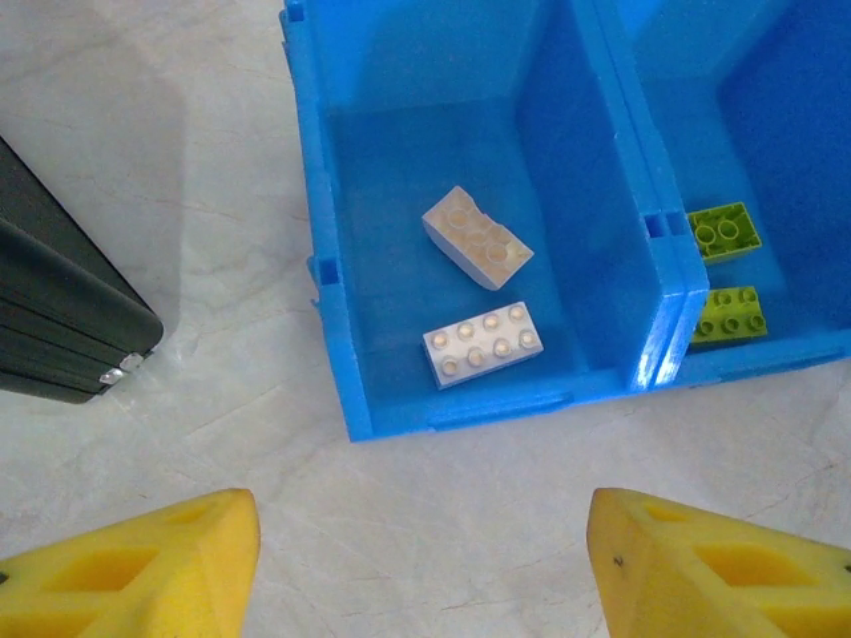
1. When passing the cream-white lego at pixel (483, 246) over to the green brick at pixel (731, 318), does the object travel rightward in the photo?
Yes
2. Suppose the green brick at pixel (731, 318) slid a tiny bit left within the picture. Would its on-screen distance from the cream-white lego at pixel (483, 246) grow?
No
